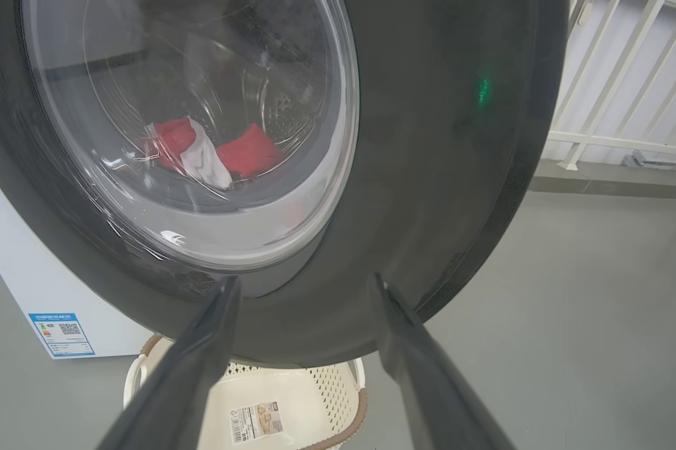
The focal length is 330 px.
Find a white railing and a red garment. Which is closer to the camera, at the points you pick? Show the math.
White railing: pixel (644, 85), depth ≈ 117.9 cm
Red garment: pixel (249, 154), depth ≈ 45.8 cm
Depths: 45.8 < 117.9
Closer: red garment
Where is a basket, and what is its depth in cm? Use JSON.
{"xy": [317, 395], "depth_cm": 53.7}
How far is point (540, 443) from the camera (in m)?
0.504
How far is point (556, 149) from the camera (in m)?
1.326
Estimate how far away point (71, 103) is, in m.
0.338
